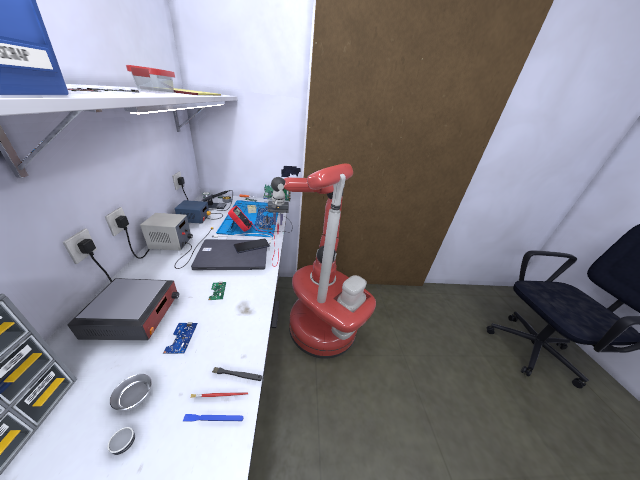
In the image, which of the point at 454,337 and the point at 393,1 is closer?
the point at 393,1

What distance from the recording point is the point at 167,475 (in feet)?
1.49

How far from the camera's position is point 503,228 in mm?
1952

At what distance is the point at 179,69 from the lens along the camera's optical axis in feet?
4.13

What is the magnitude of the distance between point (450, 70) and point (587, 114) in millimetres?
1054

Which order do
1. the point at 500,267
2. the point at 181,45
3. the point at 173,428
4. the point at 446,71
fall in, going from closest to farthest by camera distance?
1. the point at 173,428
2. the point at 181,45
3. the point at 446,71
4. the point at 500,267

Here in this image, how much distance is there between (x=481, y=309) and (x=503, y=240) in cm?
63.7

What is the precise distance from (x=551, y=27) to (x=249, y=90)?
1.71 m

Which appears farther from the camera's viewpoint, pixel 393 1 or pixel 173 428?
pixel 393 1

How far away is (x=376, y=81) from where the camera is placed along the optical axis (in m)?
1.30

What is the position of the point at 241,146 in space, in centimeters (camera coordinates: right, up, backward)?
(-50.9, 60.7, -148.8)

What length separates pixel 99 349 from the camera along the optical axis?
2.115ft

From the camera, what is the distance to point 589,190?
1772mm

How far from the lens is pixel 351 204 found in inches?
66.71

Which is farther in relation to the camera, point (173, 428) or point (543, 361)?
point (543, 361)

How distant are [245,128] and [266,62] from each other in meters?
0.37

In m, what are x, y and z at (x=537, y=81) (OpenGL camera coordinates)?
(1.321, 0.962, -1.392)

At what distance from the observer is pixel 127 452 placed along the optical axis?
475 mm

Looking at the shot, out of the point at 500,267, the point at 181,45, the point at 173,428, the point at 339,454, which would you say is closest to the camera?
the point at 173,428

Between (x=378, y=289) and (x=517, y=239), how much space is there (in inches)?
50.99

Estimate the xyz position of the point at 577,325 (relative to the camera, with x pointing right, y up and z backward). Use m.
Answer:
(1.469, -0.488, -1.308)

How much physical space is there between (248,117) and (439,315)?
2.04 metres

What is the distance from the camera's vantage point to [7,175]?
0.54 metres
